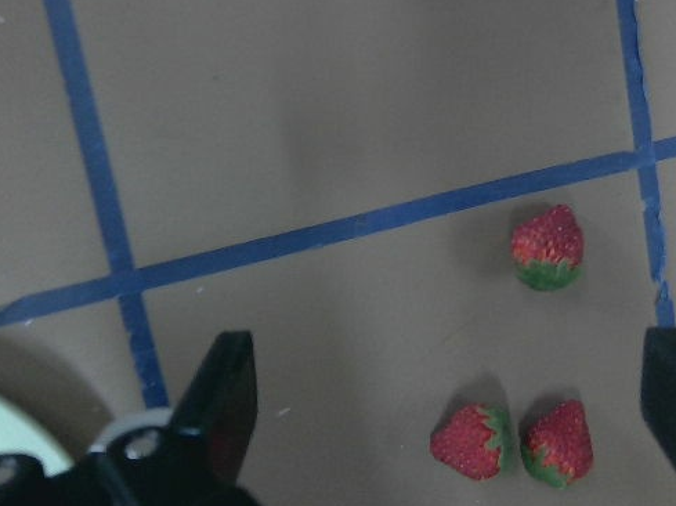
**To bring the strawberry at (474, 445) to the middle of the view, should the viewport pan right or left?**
Right

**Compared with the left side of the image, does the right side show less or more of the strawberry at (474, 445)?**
More

